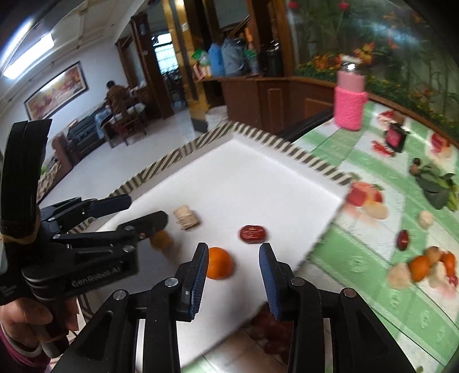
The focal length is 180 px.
Suppose the brown fruit at pixel (161, 240) were placed in the pink covered bottle at pixel (350, 99)'s spot. Would it appear larger in the camera image than it does now?

No.

If one person said the brown fruit at pixel (161, 240) is left of the pink covered bottle at pixel (350, 99) and another said the pink covered bottle at pixel (350, 99) is left of the brown fruit at pixel (161, 240), which claim would be right, the second claim or the first claim?

The first claim.

In a Ken Burns effect going from the pink covered bottle at pixel (350, 99) to the beige fruit at pixel (186, 217), does the view drift right or left?

Left.

